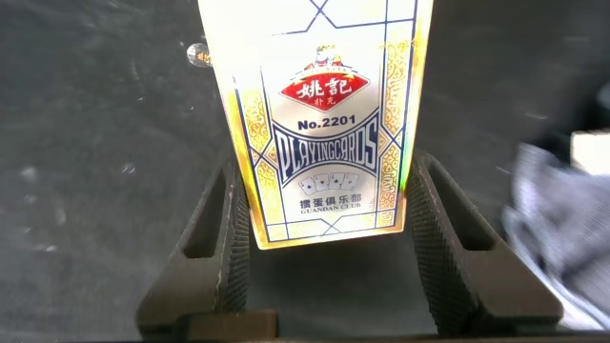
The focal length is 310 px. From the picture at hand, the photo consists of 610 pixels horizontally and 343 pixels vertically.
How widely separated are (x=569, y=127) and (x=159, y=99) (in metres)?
0.214

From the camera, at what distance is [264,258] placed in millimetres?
181

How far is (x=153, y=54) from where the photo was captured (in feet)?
0.416

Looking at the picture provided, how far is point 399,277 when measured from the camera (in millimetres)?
202

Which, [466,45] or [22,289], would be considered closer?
[466,45]

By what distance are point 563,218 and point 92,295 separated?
0.883 ft

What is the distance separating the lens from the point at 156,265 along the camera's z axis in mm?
173

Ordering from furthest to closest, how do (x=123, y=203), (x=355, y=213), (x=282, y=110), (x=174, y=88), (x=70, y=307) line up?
(x=70, y=307) → (x=123, y=203) → (x=174, y=88) → (x=355, y=213) → (x=282, y=110)

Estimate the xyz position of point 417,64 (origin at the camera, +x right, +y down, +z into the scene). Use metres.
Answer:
(0.032, -0.029, 0.082)

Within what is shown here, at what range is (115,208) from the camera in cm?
15.6

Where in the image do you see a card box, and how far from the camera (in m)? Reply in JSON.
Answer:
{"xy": [324, 124], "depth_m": 0.089}

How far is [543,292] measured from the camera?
6.5 cm

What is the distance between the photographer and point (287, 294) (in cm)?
19.4

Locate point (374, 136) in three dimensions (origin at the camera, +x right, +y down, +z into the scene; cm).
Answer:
(2.3, -1.0, 9.3)

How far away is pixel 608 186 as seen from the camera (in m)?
0.141

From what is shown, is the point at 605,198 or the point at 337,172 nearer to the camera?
the point at 337,172

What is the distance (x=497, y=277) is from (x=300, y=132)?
60 millimetres

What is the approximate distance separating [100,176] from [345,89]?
0.128 metres
